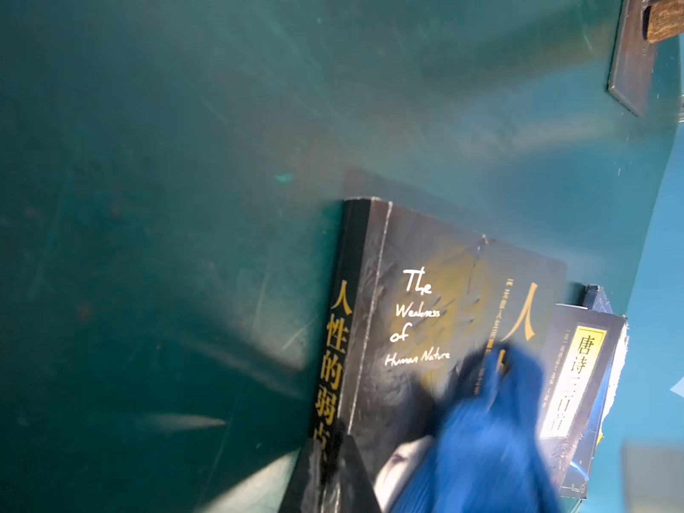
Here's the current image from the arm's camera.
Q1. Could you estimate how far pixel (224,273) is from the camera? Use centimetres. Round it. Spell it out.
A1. seven centimetres

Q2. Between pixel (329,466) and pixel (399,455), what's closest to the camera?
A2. pixel (329,466)

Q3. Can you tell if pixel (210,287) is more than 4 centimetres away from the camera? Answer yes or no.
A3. yes

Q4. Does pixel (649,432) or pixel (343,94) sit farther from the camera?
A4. pixel (649,432)

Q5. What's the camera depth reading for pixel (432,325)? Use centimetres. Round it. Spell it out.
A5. eleven centimetres

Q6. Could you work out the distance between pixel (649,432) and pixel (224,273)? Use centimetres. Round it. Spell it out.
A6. seventy-seven centimetres

